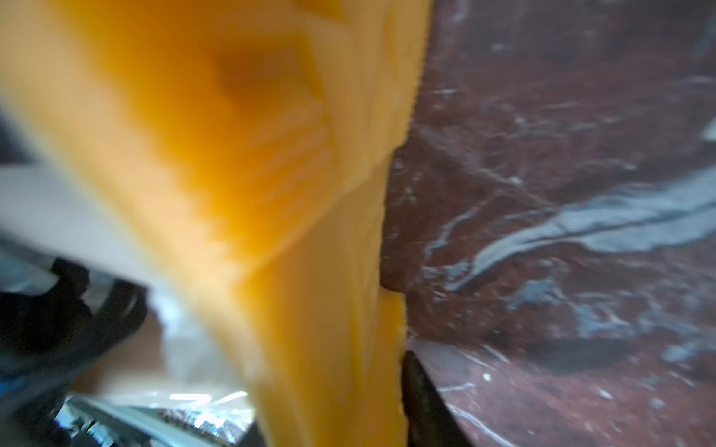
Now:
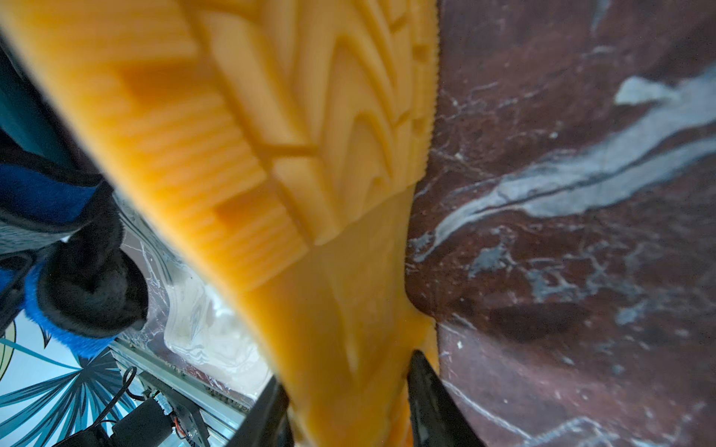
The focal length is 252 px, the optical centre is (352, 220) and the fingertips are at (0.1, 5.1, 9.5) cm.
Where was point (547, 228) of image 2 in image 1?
[605, 263]
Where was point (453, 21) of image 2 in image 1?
[531, 26]
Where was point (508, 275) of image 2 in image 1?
[553, 308]
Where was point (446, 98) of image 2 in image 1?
[509, 114]
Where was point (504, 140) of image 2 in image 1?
[572, 168]
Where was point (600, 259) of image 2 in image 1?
[658, 298]
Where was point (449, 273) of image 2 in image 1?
[486, 304]
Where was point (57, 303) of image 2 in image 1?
out of view
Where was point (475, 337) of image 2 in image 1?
[506, 369]
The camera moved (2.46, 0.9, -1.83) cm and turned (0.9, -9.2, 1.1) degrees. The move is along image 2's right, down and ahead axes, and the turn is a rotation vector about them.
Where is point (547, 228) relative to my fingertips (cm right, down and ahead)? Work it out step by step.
Same point in image 1: (605, 263)
Lens distortion: small
Without the rotation = (605, 263) rotated by (-0.9, 9.2, -1.1) degrees = (705, 270)
Disparity in x = 705 − 547 = 158 px
Pixels from centre = 705 − 352 = 353 px
Depth = (focal length × move right − pixels from centre × move ahead) ÷ disparity = (252 × 2.46 − 353 × (-1.83)) ÷ 158 = (619.92 − (-645.99)) ÷ 158 = 1265.91 ÷ 158 = 8.0 cm
Right of the camera = (x − centre x) × depth ÷ focal length = (547 − 352) × 8.0 ÷ 252 = 6.2 cm
Down from the camera = (y − centre y) × depth ÷ focal length = (228 − 220) × 8.0 ÷ 252 = 0.3 cm
Offset = (right, down, depth) − fingertips = (6.2, 0.3, 8.0) − (0.1, 5.1, 9.5) = (6.1, -4.8, -1.5) cm
Between the fingers? no
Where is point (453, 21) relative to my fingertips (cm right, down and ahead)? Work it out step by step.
Same point in image 1: (531, 26)
Lens distortion: small
Without the rotation = (531, 26) rotated by (-0.9, 9.2, -1.1) degrees = (593, 1)
Disparity in x = 593 − 453 = 140 px
Pixels from centre = 593 − 352 = 241 px
Depth = (focal length × move right − pixels from centre × move ahead) ÷ disparity = (252 × 2.46 − 241 × (-1.83)) ÷ 140 = (619.92 − (-441.03)) ÷ 140 = 1060.95 ÷ 140 = 7.6 cm
Right of the camera ≈ 3.0 cm
Down from the camera ≈ -5.6 cm
Offset = (right, down, depth) − fingertips = (3.0, -5.6, 7.6) − (0.1, 5.1, 9.5) = (2.9, -10.7, -1.9) cm
Between the fingers? no
